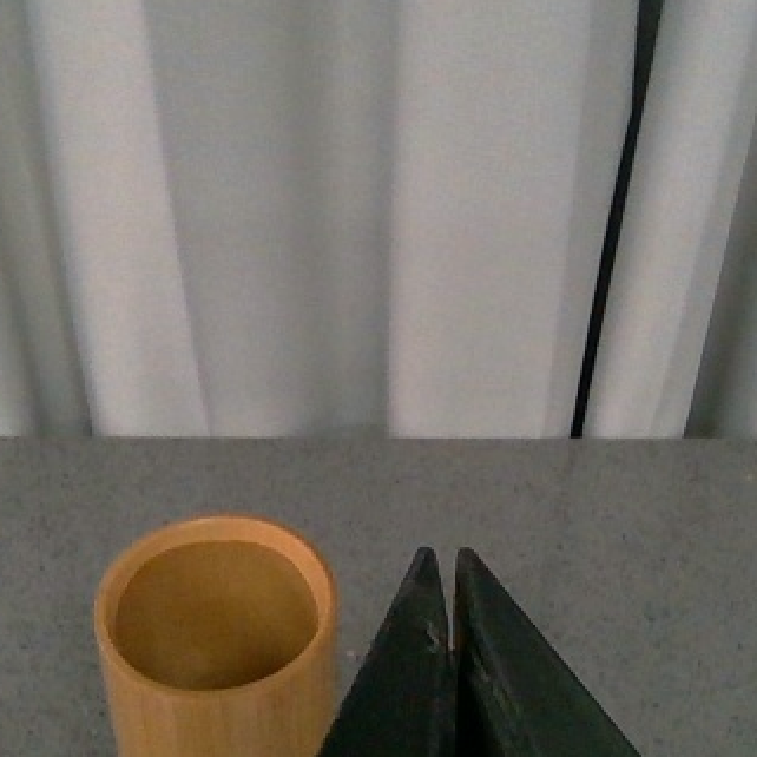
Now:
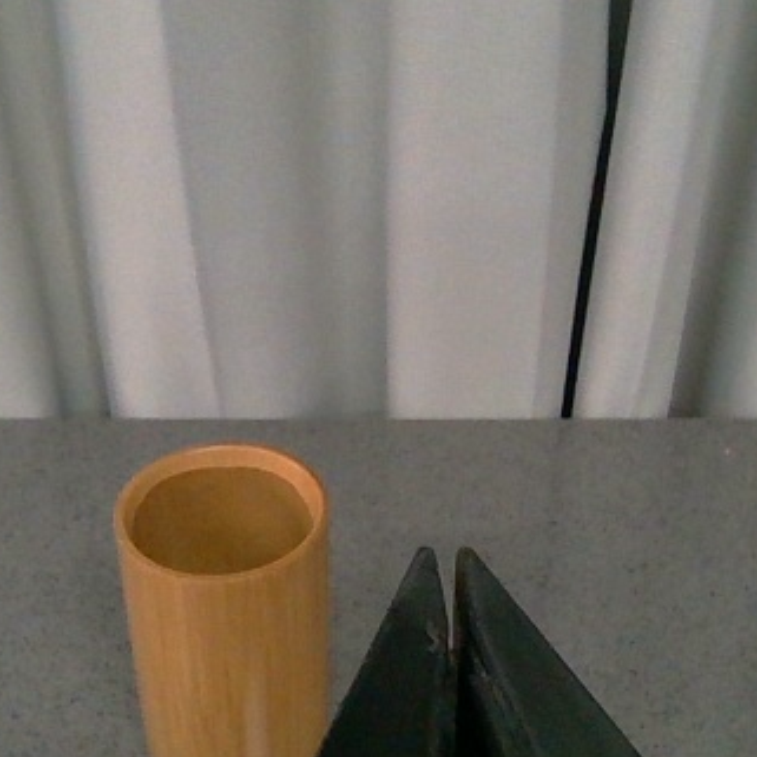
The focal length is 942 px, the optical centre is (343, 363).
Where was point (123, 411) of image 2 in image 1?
[105, 429]
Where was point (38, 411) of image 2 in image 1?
[14, 428]
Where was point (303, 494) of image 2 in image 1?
[306, 576]
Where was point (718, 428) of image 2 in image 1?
[738, 450]
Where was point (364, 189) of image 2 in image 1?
[365, 195]
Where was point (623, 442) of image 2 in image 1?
[639, 466]
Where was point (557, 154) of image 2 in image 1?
[579, 163]
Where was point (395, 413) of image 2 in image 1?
[396, 433]
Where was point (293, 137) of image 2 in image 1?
[290, 141]
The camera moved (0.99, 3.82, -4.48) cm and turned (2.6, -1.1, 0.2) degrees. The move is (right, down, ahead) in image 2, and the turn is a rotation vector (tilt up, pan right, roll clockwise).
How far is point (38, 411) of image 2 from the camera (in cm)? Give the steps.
Same point in image 1: (14, 428)
Lens distortion: small
Corrected for the turn = (14, 428) rotated by (-2.6, 1.1, -0.2) degrees = (33, 472)
Parallax in y = 472 − 411 = 61 px
Pixels from centre = 472 − 363 = 109 px
Depth = (focal length × move down − pixels from centre × move ahead) ÷ parallax = (942 × 3.82 − 109 × (-4.48)) ÷ 61 = (3598.44 − (-488.32)) ÷ 61 = 4086.76 ÷ 61 = 67.0 cm
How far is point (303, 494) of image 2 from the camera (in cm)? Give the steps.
Same point in image 1: (306, 576)
Lens distortion: small
Corrected for the turn = (306, 576) rotated by (-2.6, 1.1, -0.2) degrees = (325, 621)
Parallax in y = 621 − 494 = 127 px
Pixels from centre = 621 − 363 = 258 px
Depth = (focal length × move down − pixels from centre × move ahead) ÷ parallax = (942 × 3.82 − 258 × (-4.48)) ÷ 127 = (3598.44 − (-1155.84)) ÷ 127 = 4754.28 ÷ 127 = 37.4 cm
